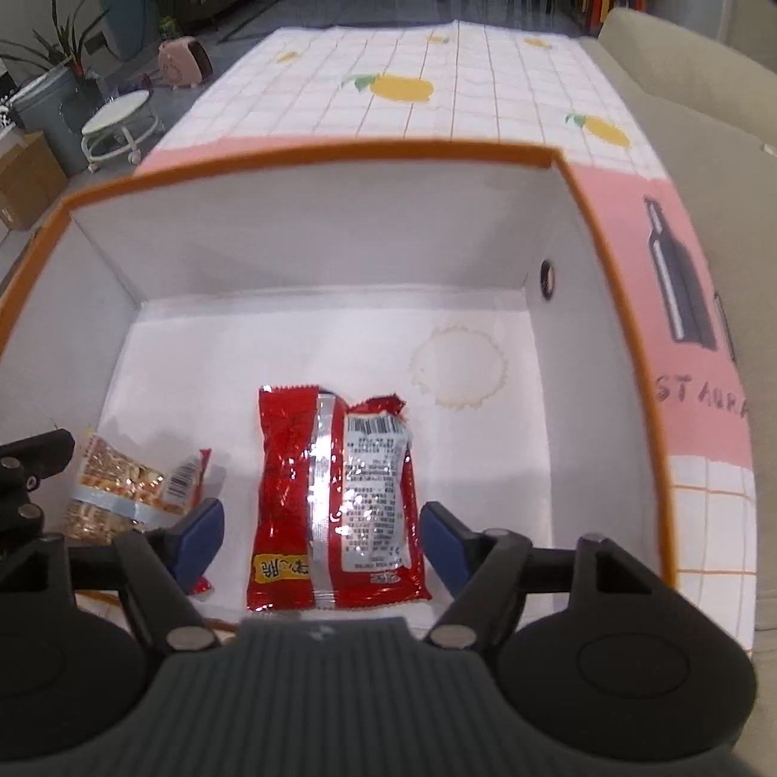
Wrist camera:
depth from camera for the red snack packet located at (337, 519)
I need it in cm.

Approx. 20.7 centimeters.

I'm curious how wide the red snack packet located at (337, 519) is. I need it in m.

Approx. 0.077 meters.

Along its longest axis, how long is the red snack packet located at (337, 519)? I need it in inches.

Approx. 4.3 inches.

